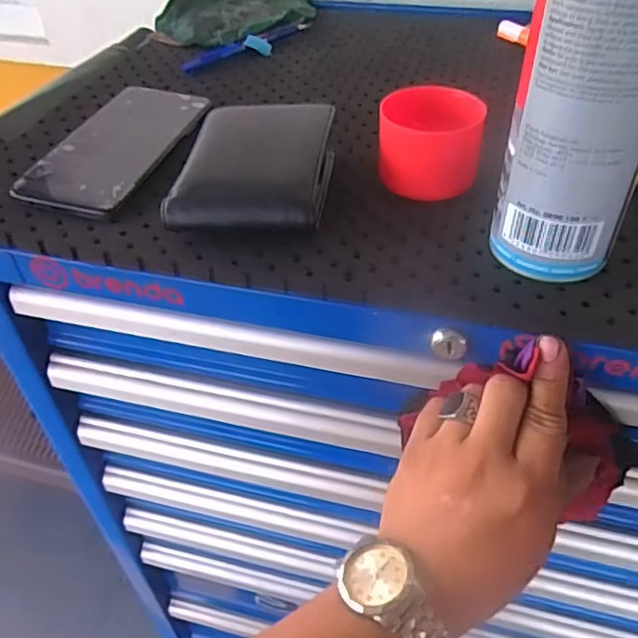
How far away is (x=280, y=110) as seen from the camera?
384 millimetres

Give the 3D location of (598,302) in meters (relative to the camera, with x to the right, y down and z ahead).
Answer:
(0.144, -0.008, 0.314)

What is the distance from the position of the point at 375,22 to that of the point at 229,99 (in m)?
0.21

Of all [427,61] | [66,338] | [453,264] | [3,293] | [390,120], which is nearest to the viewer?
[453,264]

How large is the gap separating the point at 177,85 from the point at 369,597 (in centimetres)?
42.8

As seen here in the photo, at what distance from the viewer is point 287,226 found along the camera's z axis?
344mm

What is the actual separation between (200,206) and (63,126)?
0.18 metres

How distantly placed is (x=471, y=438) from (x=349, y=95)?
0.32 m

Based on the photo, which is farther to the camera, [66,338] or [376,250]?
[66,338]

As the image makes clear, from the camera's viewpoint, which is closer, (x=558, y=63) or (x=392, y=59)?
(x=558, y=63)

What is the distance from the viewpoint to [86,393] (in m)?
0.52

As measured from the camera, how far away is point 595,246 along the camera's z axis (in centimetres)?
31.2

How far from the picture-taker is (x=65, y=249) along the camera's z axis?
36.5 cm

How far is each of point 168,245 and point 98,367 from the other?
0.20 meters

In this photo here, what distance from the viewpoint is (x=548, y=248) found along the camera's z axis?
1.030 ft

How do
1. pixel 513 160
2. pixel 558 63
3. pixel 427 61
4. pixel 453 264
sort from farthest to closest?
pixel 427 61 → pixel 453 264 → pixel 513 160 → pixel 558 63

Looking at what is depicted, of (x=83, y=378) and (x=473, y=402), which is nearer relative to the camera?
(x=473, y=402)

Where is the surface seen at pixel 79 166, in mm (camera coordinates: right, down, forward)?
(-160, -102, 406)

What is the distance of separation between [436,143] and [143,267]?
19.3cm

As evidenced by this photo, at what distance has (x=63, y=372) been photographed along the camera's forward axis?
1.600 ft

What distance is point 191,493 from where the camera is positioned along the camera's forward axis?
0.64m

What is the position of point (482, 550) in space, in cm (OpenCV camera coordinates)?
(8.1, 11.5, 30.2)

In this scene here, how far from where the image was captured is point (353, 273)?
335 millimetres
